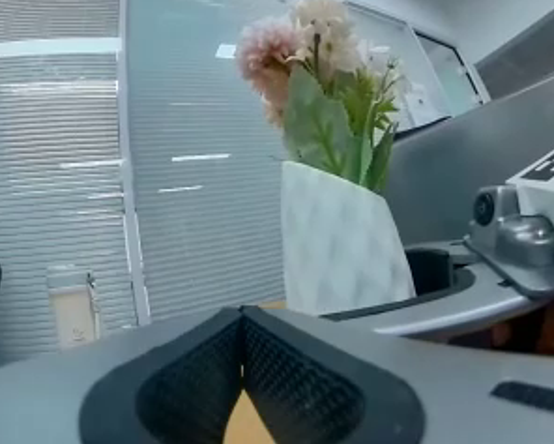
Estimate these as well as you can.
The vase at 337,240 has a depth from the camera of 0.127 m.
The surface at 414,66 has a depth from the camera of 1.775 m.
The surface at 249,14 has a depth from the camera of 1.177 m.
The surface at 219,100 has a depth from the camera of 1.023 m.
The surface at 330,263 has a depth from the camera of 0.126 m.
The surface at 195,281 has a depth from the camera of 0.889 m.
